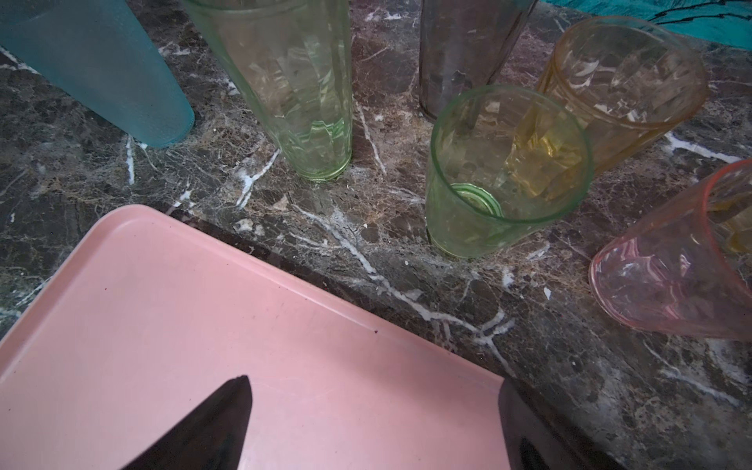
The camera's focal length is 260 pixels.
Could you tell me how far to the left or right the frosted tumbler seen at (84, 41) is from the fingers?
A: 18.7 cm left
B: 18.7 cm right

A

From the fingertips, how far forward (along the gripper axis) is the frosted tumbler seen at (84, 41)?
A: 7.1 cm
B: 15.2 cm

B

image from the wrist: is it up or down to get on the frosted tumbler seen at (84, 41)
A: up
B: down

A

